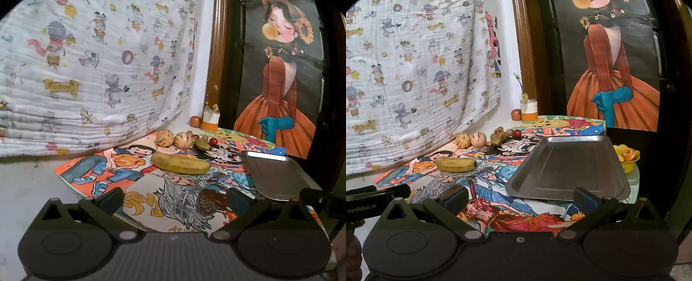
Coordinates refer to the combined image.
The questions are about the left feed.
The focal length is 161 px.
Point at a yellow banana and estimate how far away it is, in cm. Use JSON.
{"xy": [180, 165], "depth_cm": 32.2}
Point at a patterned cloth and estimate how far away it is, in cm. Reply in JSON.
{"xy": [86, 75], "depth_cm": 24.2}
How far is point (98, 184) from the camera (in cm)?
24.2
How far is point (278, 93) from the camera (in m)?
0.821
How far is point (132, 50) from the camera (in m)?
0.313
